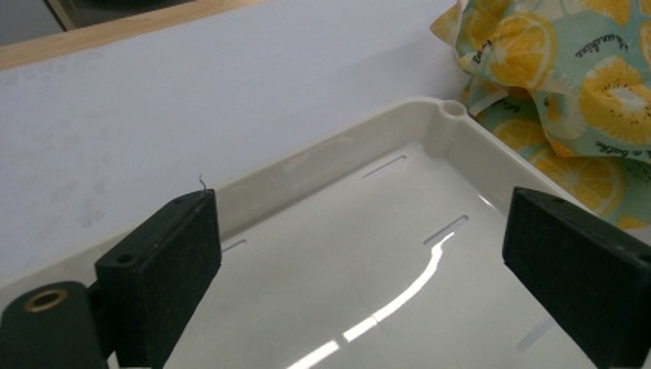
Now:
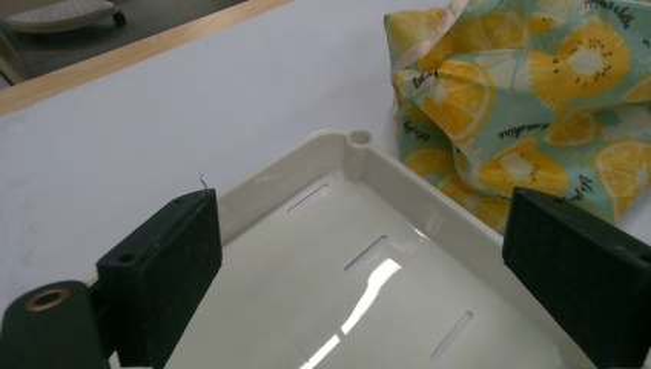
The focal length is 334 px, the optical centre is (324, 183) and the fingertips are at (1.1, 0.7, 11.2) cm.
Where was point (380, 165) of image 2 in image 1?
[471, 138]
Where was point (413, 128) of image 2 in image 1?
[501, 100]
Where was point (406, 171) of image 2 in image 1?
[498, 143]
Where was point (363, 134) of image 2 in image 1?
[456, 106]
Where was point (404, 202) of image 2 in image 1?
[492, 182]
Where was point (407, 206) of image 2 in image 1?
[495, 187]
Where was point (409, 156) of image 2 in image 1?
[497, 126]
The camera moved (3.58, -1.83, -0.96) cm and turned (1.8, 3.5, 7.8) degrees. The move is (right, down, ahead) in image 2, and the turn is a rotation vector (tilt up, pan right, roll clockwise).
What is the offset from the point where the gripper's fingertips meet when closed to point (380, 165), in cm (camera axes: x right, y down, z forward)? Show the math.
Match in image 1: (471, 138)
Lens distortion: small
With the camera's turn undone = (471, 138) rotated by (-1.8, -3.5, -7.8) degrees = (440, 132)
Disparity in x = 440 - 380 = 60 px
Pixels from centre = 440 - 324 = 116 px
Depth = (focal length * move right - pixels from centre * move ahead) / disparity = (334 * 3.58 - 116 * (-0.96)) / 60 = (1195.72 - (-111.36)) / 60 = 1307.08 / 60 = 21.8 cm
Right of the camera = (x - centre x) * depth / focal length = (380 - 324) * 21.8 / 334 = 3.7 cm
Down from the camera = (y - centre y) * depth / focal length = (165 - 183) * 21.8 / 334 = -1.2 cm
From the fingertips = (right, down, depth) - fingertips = (3.7, -1.2, 21.8) - (1.1, 0.7, 11.2) = (2.6, -1.9, 10.6) cm
Between the fingers? no
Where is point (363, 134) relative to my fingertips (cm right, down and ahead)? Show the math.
Match in image 1: (456, 106)
Lens distortion: small
With the camera's turn undone = (456, 106) rotated by (-1.8, -3.5, -7.8) degrees = (422, 103)
Disparity in x = 422 - 363 = 59 px
Pixels from centre = 422 - 324 = 98 px
Depth = (focal length * move right - pixels from centre * move ahead) / disparity = (334 * 3.58 - 98 * (-0.96)) / 59 = (1195.72 - (-94.08)) / 59 = 1289.8 / 59 = 21.9 cm
Right of the camera = (x - centre x) * depth / focal length = (363 - 324) * 21.9 / 334 = 2.6 cm
Down from the camera = (y - centre y) * depth / focal length = (134 - 183) * 21.9 / 334 = -3.2 cm
From the fingertips = (right, down, depth) - fingertips = (2.6, -3.2, 21.9) - (1.1, 0.7, 11.2) = (1.5, -3.9, 10.7) cm
Between the fingers? no
